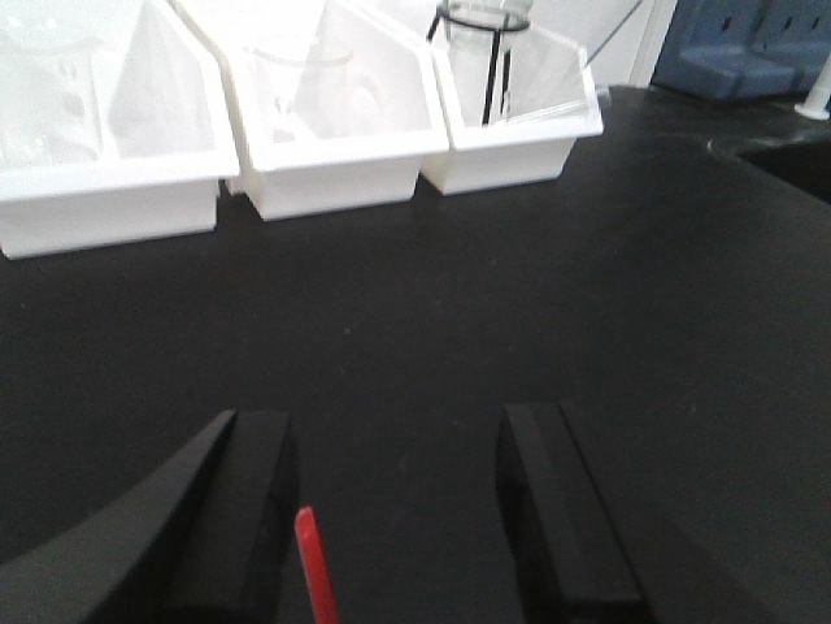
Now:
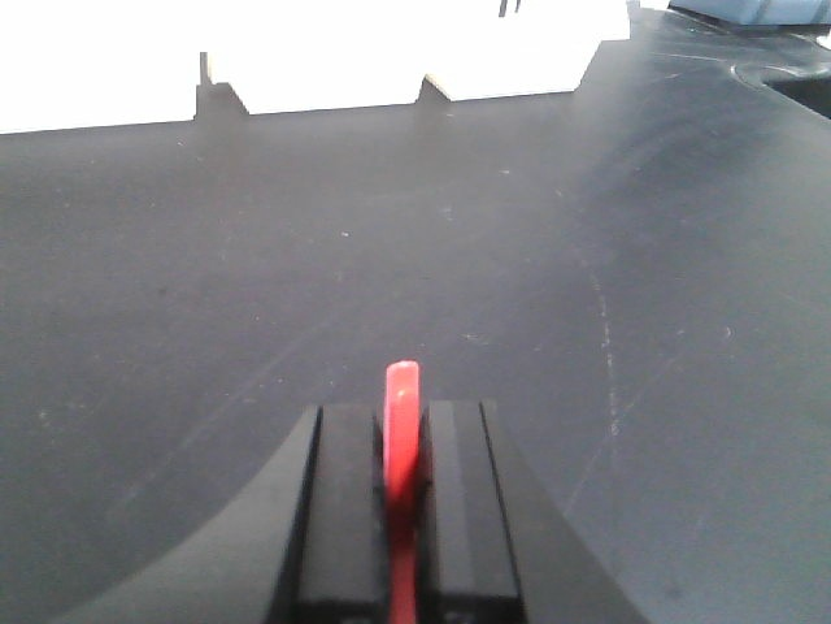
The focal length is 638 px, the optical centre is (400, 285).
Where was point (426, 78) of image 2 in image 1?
[420, 175]
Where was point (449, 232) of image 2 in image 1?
[441, 324]
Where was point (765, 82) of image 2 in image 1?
[740, 156]
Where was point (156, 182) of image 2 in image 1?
[182, 291]
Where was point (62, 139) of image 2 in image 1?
[101, 255]
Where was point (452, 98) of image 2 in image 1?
[444, 192]
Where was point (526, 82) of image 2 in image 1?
[511, 175]
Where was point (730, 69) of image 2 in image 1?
[707, 145]
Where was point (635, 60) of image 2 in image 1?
[616, 142]
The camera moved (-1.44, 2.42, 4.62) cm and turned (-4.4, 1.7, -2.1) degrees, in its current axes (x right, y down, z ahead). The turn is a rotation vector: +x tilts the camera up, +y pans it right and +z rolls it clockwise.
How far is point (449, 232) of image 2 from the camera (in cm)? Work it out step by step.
Same point in image 1: (441, 324)
Lens distortion: small
With the camera's turn undone = (441, 324) rotated by (4.4, -1.7, 2.1) degrees = (421, 276)
Shift in y = 276 - 232 = 44 px
Pixels from centre = 276 - 285 = -9 px
Depth = (focal length * move down - pixels from centre * move ahead) / shift = (638 * 2.42 - (-9) * 4.62) / 44 = (1543.96 - (-41.58)) / 44 = 1585.54 / 44 = 36.0 cm
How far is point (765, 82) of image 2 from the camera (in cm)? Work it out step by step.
Same point in image 1: (740, 156)
Lens distortion: small
With the camera's turn undone = (740, 156) rotated by (4.4, -1.7, 2.1) degrees = (727, 119)
Shift in x = 727 - 765 = -38 px
Pixels from centre = 727 - 400 = 327 px
Depth = (focal length * move right - pixels from centre * move ahead) / shift = (638 * (-1.44) - 327 * 4.62) / (-38) = (-918.72 - 1510.74) / (-38) = -2429.46 / (-38) = 63.9 cm
